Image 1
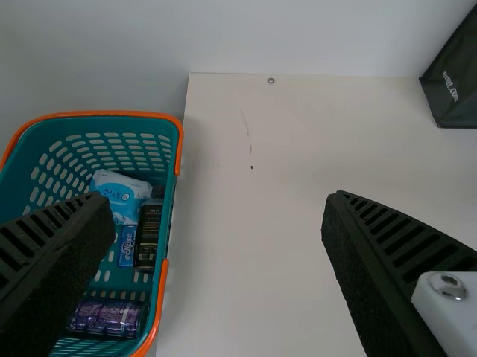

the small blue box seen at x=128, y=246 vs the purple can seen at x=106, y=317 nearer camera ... the purple can
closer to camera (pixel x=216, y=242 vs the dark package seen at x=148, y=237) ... pixel x=216, y=242
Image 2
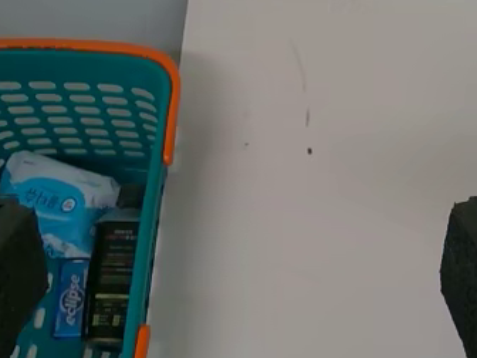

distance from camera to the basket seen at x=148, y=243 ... 41 centimeters
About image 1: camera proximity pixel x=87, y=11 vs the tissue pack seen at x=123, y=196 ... pixel x=87, y=11
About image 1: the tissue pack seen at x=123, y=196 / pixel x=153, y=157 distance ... 10 centimeters
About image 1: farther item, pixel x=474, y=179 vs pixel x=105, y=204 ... pixel x=474, y=179
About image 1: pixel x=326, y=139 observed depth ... 53 centimeters
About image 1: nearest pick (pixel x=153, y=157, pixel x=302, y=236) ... pixel x=302, y=236
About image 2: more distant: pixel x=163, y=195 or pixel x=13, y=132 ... pixel x=13, y=132
